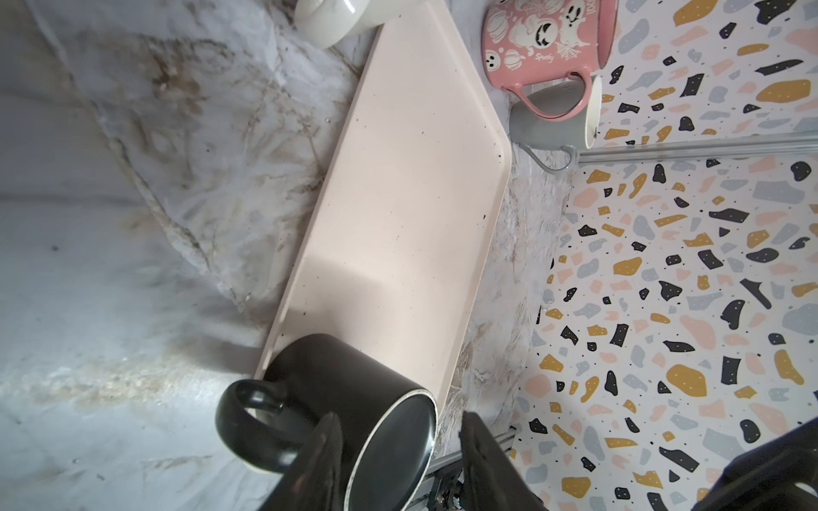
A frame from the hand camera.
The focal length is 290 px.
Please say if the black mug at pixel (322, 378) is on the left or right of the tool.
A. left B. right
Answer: A
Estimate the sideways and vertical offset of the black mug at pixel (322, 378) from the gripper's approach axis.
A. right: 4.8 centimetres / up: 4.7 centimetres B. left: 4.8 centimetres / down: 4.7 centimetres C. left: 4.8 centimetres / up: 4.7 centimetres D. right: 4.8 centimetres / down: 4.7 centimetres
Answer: B
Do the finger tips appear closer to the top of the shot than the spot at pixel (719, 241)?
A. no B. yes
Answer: A
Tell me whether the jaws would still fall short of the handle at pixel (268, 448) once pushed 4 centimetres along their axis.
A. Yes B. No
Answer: B
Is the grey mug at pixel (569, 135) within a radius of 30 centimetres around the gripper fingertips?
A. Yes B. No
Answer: B
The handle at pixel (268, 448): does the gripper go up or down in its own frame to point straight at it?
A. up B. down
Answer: B
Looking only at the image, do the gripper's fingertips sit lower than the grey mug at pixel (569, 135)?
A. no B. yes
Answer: B
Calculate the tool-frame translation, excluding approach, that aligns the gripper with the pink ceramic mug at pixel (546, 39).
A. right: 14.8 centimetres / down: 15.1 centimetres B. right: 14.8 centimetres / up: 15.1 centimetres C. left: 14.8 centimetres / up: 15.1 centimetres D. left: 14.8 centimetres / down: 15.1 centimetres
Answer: B
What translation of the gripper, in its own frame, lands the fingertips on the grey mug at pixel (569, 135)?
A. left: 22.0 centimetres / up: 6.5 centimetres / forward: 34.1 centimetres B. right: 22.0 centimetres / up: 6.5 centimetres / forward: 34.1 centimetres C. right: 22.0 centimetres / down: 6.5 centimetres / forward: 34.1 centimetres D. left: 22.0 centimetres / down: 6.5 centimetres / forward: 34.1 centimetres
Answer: B
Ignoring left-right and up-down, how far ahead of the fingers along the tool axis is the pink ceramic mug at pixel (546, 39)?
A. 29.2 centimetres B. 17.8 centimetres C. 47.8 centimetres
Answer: A
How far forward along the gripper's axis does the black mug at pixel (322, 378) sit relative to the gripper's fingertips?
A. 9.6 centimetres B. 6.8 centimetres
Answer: B
